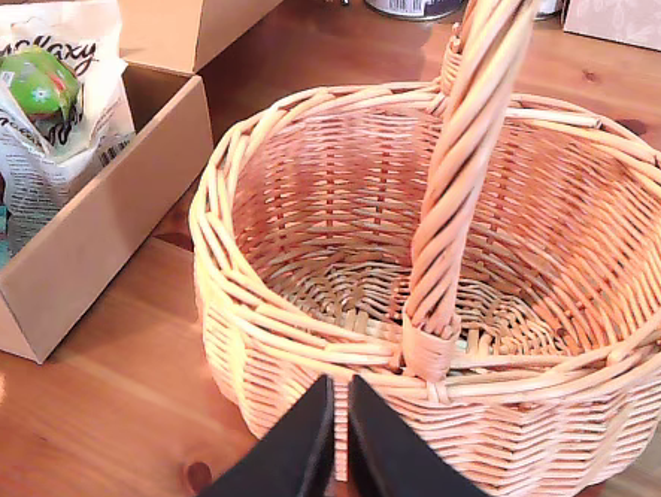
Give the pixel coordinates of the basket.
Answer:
[288, 191]

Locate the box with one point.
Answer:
(109, 206)

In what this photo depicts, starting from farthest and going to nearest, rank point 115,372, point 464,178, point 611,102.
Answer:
point 611,102
point 115,372
point 464,178

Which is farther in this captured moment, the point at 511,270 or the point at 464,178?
the point at 511,270

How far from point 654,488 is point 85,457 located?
272 millimetres

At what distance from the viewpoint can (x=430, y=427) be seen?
244 mm

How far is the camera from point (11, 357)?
375 mm

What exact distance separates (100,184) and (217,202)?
0.124 m

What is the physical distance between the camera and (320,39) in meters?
0.620

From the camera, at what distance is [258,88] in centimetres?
56.2

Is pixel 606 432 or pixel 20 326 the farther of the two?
pixel 20 326

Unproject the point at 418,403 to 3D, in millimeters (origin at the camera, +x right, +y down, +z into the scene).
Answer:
(30, 54, 232)

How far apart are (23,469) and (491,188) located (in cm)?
28.1

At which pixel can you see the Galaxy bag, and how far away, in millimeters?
(45, 179), 387 millimeters

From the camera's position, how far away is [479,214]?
0.389m

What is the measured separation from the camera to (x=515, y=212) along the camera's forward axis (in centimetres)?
37.6

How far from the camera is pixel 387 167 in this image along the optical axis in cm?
36.9

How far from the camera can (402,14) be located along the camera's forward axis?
0.640m

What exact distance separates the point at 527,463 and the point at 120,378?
217 millimetres

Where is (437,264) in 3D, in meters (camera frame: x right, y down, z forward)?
(0.029, 0.004, 0.182)
